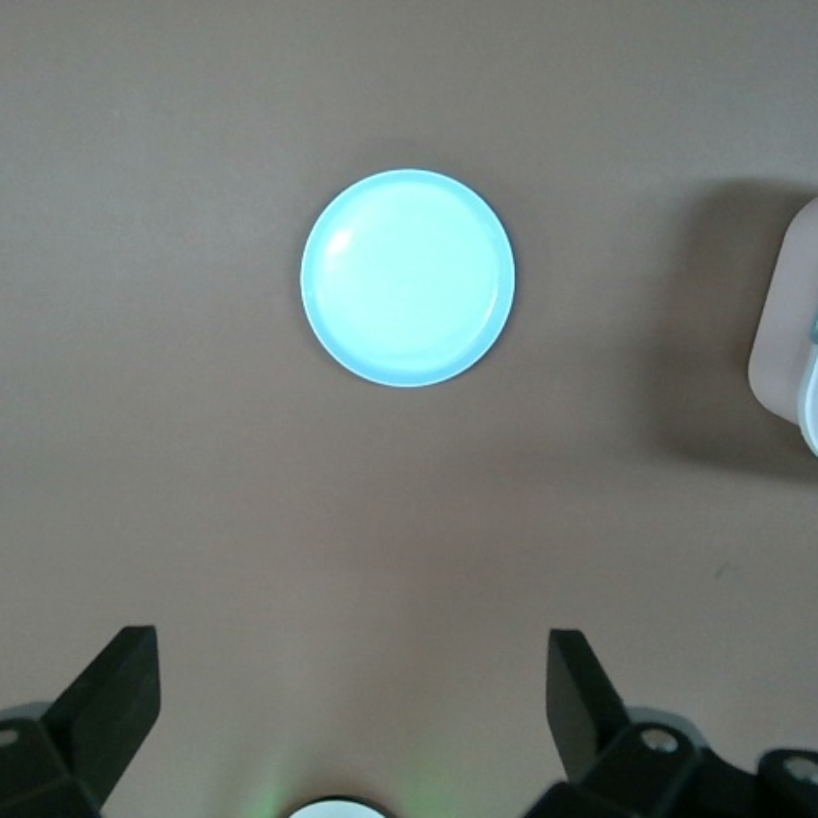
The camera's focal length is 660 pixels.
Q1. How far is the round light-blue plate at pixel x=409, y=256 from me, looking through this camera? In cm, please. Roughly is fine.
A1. 58 cm

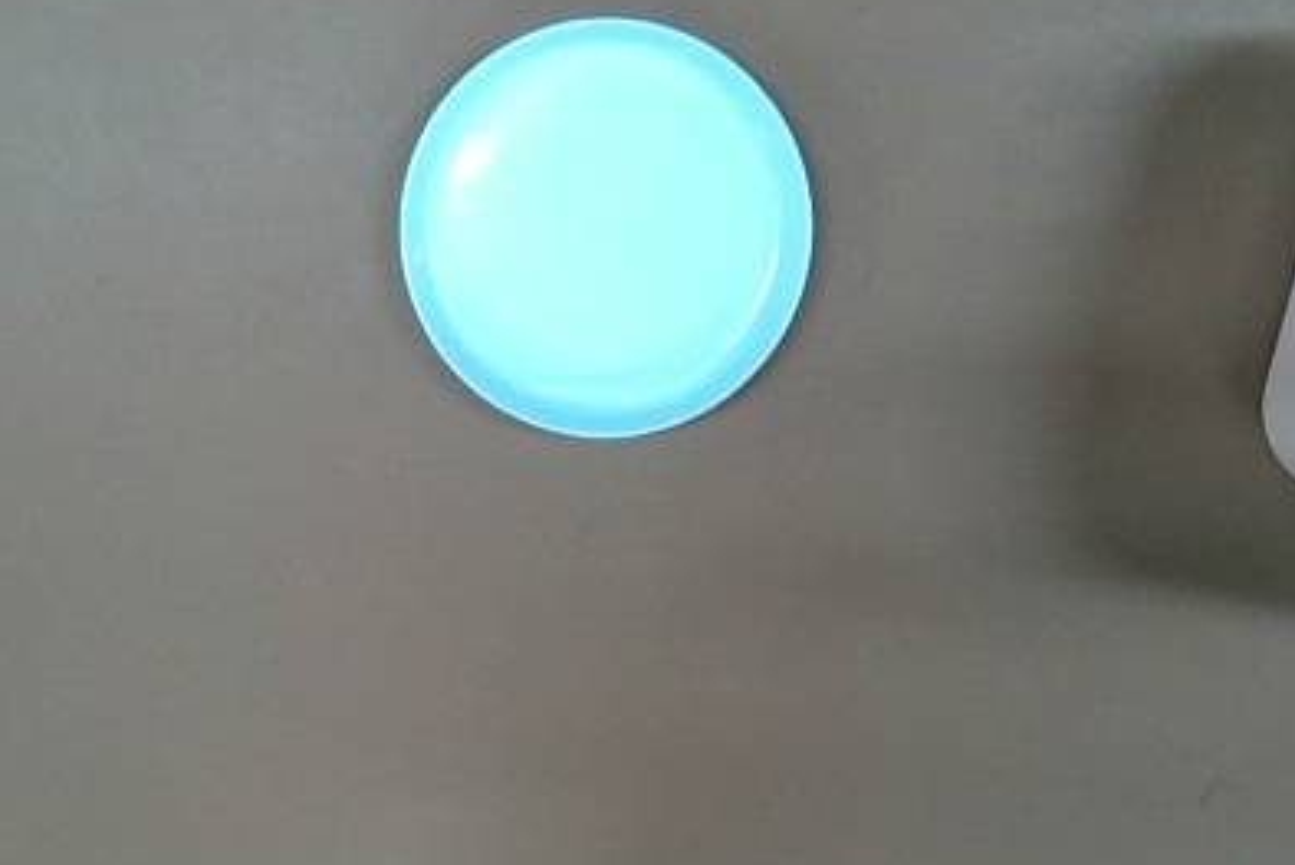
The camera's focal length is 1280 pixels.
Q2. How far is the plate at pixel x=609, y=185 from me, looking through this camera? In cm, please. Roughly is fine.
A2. 58 cm

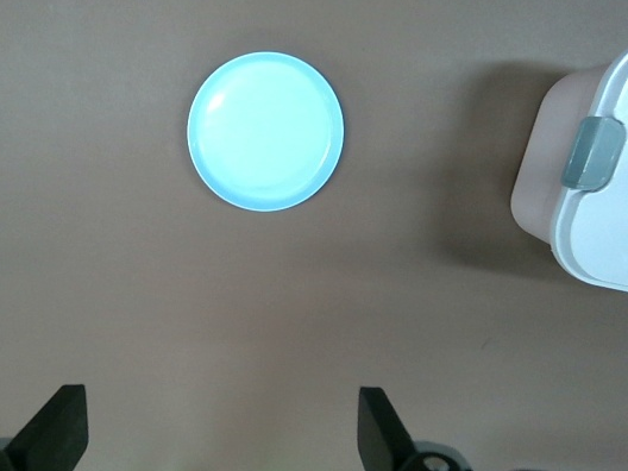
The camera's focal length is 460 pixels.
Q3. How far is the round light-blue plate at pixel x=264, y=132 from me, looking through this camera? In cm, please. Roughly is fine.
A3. 56 cm

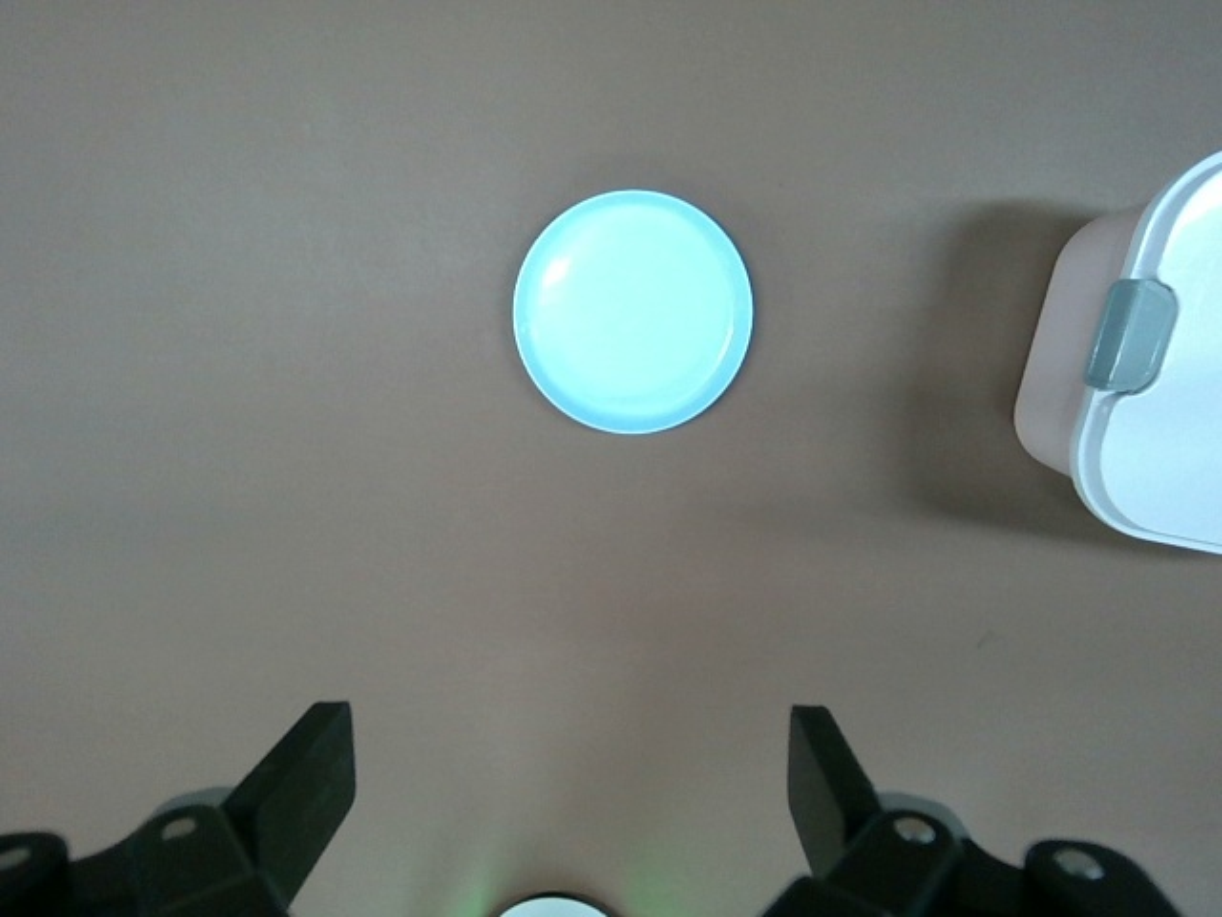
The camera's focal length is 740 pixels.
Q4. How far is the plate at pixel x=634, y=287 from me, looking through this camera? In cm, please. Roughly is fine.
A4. 58 cm

